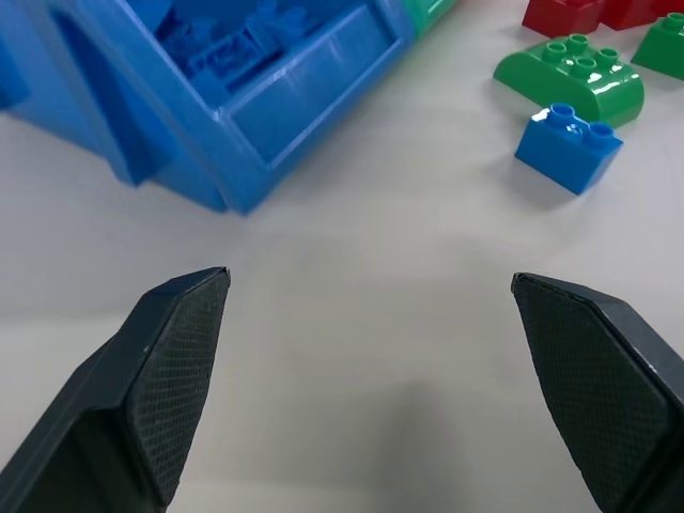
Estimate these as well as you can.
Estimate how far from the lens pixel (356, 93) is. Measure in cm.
Its depth is about 16.2 cm.
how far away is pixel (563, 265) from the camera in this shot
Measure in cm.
Estimated at 14.7 cm.
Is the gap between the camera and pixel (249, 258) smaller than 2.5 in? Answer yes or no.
No
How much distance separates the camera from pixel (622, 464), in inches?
Maybe 2.5 in.
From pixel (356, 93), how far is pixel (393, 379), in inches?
I'd say 4.3 in.
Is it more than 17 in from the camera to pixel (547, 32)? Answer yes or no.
No
